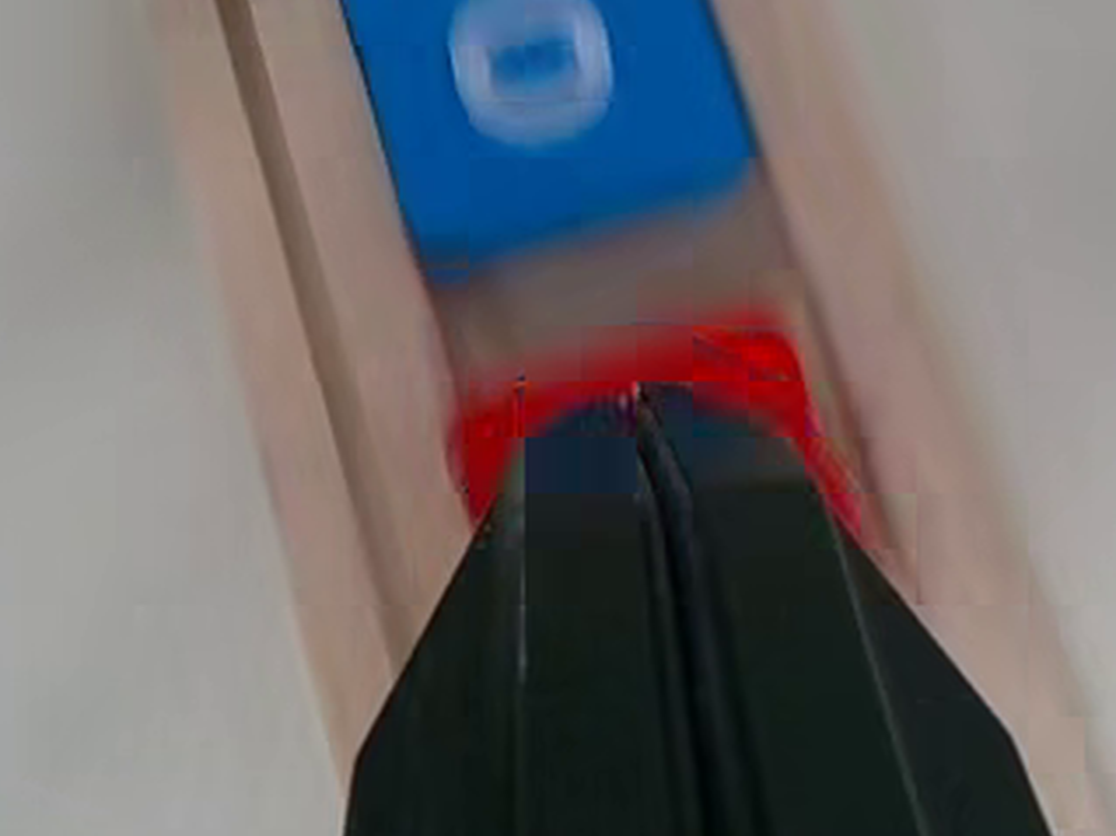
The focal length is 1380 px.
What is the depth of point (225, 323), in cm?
13.5
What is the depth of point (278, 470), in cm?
12.9
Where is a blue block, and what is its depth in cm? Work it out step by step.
Location: (530, 19)
Edge pixels: (374, 106), (706, 7)
Size in pixels = √((706 − 374)² + (106 − 7)²) = 346 px
Actual size ≈ 3.3 cm
Depth = focal length × actual size ÷ size in pixels = 1380 × 3.3 ÷ 346 = 13.2 cm
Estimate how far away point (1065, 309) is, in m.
0.13
